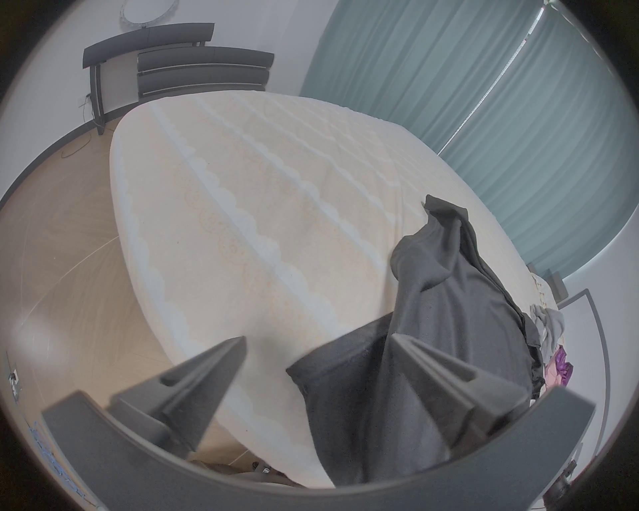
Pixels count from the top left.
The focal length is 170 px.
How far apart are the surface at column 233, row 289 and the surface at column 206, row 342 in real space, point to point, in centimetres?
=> It comes to 4 centimetres.
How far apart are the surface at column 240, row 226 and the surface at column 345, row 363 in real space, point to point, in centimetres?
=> It comes to 12 centimetres.
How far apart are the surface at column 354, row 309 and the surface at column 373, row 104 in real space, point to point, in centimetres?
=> It comes to 185 centimetres.
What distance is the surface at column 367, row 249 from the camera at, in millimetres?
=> The depth is 155 millimetres.
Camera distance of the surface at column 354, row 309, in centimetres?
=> It's roughly 12 centimetres from the lens.
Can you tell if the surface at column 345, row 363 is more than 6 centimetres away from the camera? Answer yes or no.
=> Yes.
